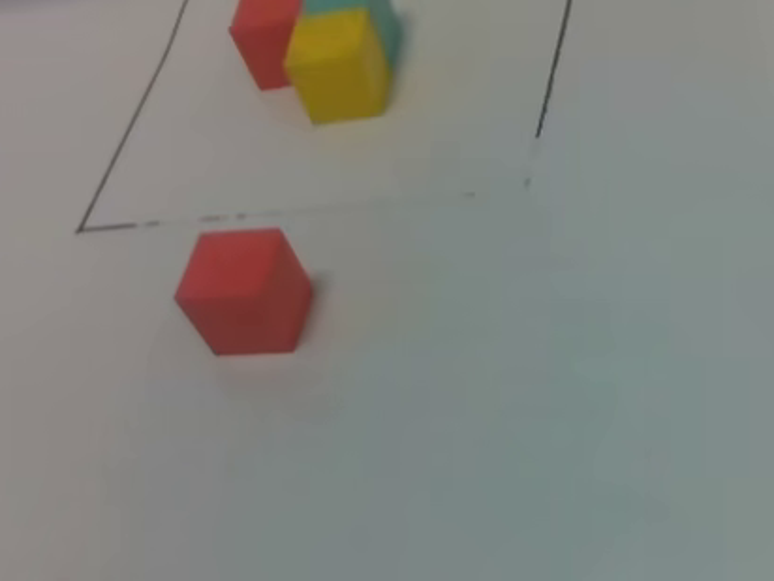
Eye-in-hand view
* **width across the red block seen at (243, 296) (cm):** 5.6
